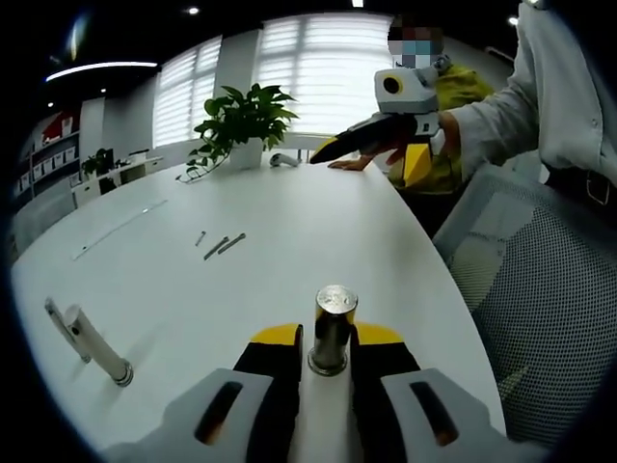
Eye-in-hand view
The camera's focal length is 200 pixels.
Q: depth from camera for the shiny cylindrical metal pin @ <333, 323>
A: 0.089 m
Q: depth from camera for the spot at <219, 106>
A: 0.595 m
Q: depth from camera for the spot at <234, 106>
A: 0.623 m
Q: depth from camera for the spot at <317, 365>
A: 0.112 m
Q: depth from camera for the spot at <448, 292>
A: 0.187 m
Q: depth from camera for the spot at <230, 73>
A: 1.896 m
